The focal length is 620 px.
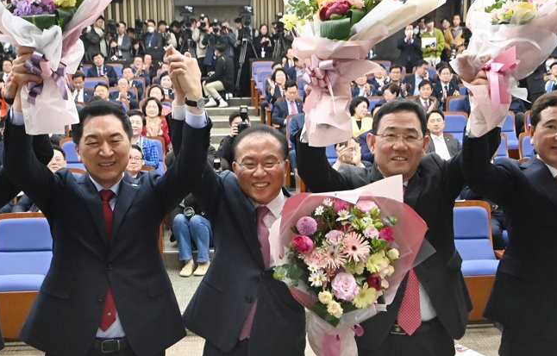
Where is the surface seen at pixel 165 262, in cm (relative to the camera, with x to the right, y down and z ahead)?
(-93, 70, 506)

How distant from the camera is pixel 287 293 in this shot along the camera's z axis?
1.86 metres

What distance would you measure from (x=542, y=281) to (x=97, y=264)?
4.58 feet

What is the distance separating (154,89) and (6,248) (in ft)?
12.1

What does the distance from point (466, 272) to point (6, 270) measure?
2.86m

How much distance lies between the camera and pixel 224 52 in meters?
11.4

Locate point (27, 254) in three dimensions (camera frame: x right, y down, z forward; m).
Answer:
(-1.60, 0.49, 3.85)

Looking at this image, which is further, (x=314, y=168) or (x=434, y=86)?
(x=434, y=86)

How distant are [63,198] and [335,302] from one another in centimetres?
88

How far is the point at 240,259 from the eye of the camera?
1.88 metres

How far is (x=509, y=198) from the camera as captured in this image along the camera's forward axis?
80.1 inches

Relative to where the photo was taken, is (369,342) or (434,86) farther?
(434,86)

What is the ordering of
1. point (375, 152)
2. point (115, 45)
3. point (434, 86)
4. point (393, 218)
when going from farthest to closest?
1. point (115, 45)
2. point (434, 86)
3. point (375, 152)
4. point (393, 218)

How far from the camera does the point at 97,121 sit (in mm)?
1808

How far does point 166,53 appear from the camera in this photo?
1738 millimetres

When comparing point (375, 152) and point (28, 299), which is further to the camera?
point (28, 299)

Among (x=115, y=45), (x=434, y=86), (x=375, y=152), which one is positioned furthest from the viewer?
(x=115, y=45)

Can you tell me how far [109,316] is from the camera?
1800 mm

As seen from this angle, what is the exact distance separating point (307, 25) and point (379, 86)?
7.26 meters

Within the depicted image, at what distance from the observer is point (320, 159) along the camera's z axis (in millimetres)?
1910

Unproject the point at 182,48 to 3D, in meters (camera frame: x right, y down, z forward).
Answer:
(-1.78, -2.39, 11.48)

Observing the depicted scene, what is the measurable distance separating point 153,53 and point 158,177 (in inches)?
396

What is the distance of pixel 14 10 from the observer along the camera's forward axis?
166 cm
